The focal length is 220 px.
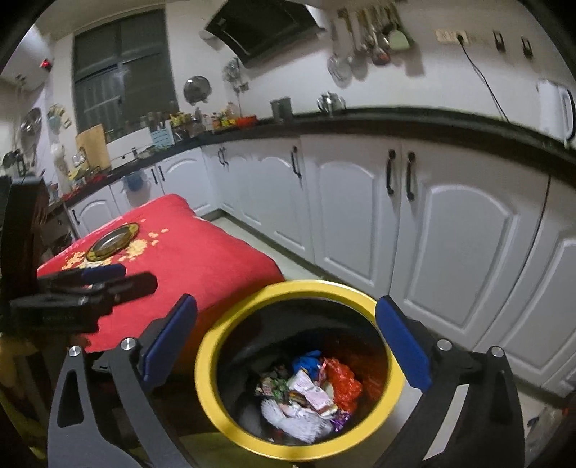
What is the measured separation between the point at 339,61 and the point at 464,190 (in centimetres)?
102.7

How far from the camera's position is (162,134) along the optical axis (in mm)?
1797

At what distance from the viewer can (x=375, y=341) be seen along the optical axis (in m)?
0.275

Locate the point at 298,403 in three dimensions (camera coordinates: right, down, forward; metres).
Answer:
(0.025, 0.340, 0.356)

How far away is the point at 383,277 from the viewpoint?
2.340 feet

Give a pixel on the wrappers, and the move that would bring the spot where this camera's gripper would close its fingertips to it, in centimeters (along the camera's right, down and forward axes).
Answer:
(310, 392), offset (4.1, 24.9, 19.8)

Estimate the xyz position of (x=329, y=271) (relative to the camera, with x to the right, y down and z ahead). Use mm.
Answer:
(189, 155, 965)

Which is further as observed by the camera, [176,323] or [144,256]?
[144,256]

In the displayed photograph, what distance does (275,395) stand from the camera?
1.141ft

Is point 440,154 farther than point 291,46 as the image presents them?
No

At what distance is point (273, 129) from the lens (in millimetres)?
822

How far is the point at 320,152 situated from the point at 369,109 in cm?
58.9

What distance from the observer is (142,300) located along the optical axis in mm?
285

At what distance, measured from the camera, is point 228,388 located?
0.279m

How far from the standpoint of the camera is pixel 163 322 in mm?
83

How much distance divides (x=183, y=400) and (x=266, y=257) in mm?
286

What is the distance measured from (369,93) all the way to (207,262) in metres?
1.144

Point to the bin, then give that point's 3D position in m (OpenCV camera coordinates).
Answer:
(234,410), at (-0.080, 0.267, 0.253)

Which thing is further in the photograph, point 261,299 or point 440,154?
point 440,154
